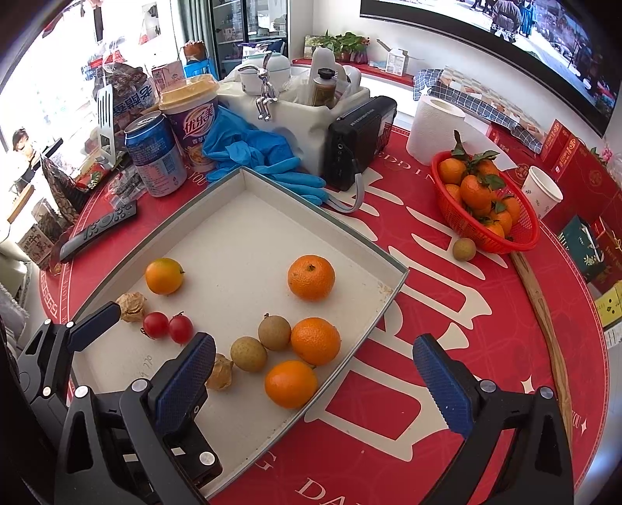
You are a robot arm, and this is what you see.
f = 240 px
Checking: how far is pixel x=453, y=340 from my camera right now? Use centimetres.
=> 18.5
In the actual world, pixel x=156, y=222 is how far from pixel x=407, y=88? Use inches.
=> 59.1
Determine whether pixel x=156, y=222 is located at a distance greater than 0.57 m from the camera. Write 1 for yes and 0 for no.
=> 0
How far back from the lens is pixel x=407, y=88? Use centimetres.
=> 106.7
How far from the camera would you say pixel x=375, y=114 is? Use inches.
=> 9.3
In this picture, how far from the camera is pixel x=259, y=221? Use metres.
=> 0.245
